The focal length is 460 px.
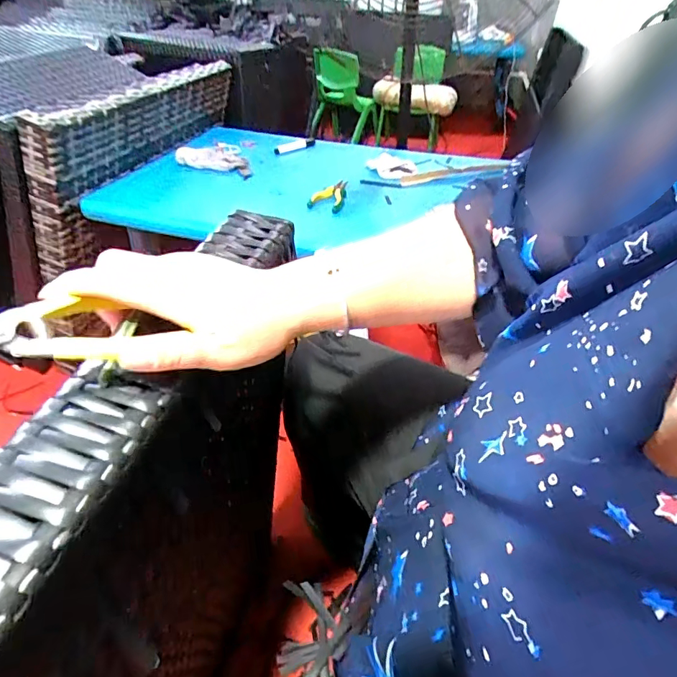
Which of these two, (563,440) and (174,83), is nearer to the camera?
(563,440)

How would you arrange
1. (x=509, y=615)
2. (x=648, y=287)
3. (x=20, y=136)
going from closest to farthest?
(x=509, y=615) < (x=648, y=287) < (x=20, y=136)

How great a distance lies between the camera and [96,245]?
106.0 centimetres

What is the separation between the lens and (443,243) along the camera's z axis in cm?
36.8

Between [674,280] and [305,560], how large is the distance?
89.5cm

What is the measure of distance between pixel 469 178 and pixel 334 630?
1016mm

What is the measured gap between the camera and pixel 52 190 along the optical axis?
0.904m

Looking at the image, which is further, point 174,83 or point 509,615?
point 174,83

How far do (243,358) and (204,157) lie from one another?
1019 mm

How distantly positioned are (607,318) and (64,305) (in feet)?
0.987

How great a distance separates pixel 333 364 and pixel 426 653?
0.315 metres

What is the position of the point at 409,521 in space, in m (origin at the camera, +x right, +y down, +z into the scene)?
(0.058, 0.149, 0.373)

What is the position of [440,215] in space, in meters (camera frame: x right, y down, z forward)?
(0.085, -0.102, 0.383)

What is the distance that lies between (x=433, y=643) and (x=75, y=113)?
1020mm

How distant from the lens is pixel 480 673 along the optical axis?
0.653ft

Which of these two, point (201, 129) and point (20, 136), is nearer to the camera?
point (20, 136)

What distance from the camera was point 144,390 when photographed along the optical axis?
27.4cm

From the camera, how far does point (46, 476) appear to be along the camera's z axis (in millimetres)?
226

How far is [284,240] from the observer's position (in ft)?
1.445

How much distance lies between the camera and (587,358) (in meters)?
0.224

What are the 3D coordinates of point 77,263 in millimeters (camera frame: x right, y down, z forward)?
(-610, -175, 1071)

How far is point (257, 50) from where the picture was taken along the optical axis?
1.430 meters

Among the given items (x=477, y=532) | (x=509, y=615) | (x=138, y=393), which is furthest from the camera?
(x=138, y=393)
